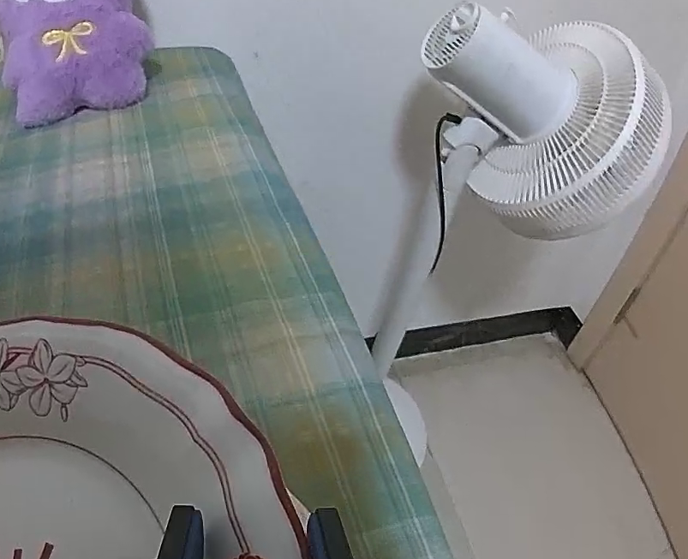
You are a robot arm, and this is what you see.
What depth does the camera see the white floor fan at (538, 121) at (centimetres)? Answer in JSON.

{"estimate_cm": 52.7}

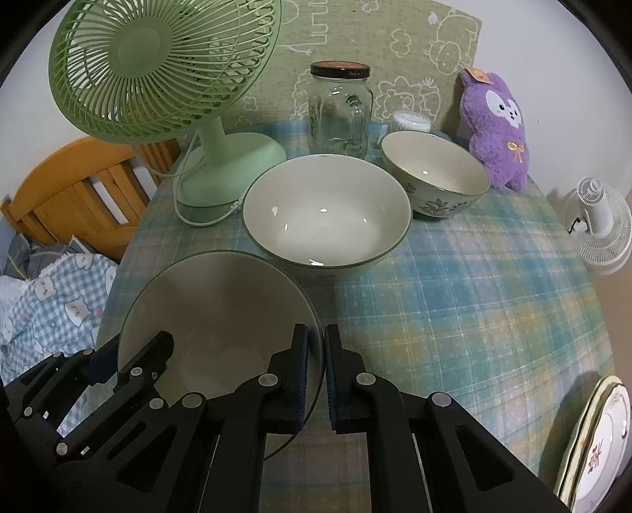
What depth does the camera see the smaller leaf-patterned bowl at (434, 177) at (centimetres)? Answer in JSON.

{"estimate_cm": 25.2}

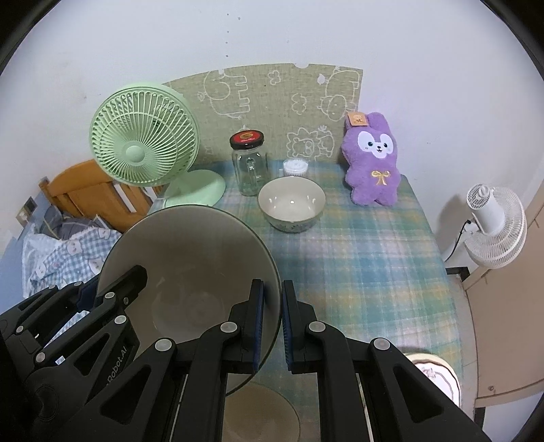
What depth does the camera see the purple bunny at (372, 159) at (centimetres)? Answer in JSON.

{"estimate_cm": 38.6}

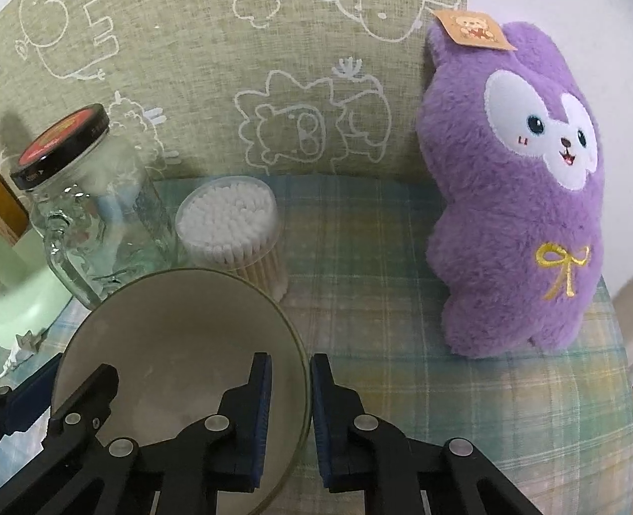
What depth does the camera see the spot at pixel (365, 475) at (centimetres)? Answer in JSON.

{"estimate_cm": 6.1}

